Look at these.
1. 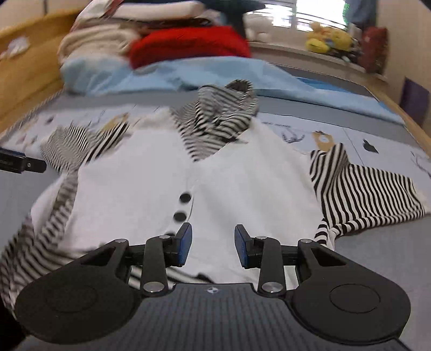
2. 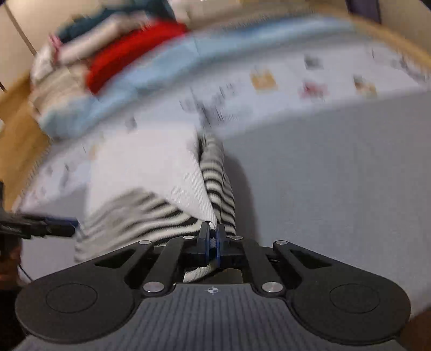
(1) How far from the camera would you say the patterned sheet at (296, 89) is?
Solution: approximately 40.1 cm
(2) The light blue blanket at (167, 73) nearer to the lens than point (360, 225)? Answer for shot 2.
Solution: no
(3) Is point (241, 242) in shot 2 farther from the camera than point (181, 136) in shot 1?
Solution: no
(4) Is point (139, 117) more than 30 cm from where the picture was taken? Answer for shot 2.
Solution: yes
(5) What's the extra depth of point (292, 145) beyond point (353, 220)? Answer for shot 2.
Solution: approximately 10.8 cm
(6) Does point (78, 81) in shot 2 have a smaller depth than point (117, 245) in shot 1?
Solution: no
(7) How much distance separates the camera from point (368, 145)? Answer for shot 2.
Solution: approximately 25.3 cm
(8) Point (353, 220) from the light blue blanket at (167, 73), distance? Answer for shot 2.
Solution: approximately 81.8 cm
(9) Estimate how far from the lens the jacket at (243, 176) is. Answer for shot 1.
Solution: approximately 35.6 cm
